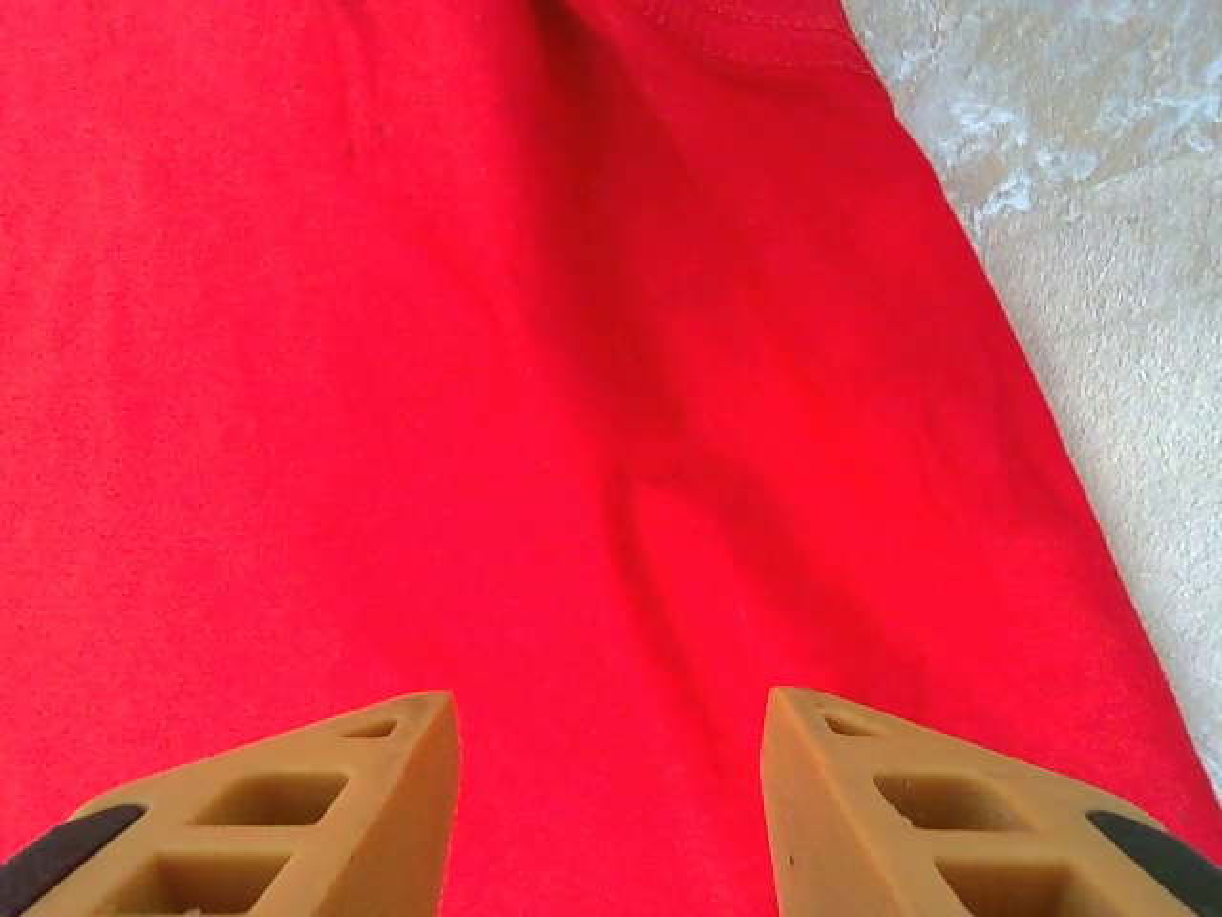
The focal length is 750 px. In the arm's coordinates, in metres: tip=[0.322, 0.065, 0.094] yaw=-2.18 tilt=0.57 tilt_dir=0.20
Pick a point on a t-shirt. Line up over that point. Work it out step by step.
T-shirt: at (545, 358)
Where the gripper would land: (764, 582)
Offset right in the image: about -0.054 m
Offset up in the image: about 0.049 m
Image right, in the arm's axes = (cos(yaw), sin(yaw)) = (cos(-2.18), sin(-2.18)) = (-0.572, -0.820)
Image up, in the arm's axes = (-sin(yaw), cos(yaw)) = (0.820, -0.572)
Move = offset right * image right + offset up * image up = -0.054 * (-0.572, -0.820) + 0.049 * (0.820, -0.572) = (0.071, 0.016) m
Target = tip + move = (0.322, 0.065) + (0.071, 0.016) = (0.393, 0.081) m
Length of the move = sqrt(0.071^2 + 0.016^2) = 0.073 m
Lined up before moving (within 0.02 m)? 0.073 >= 0.02, so no
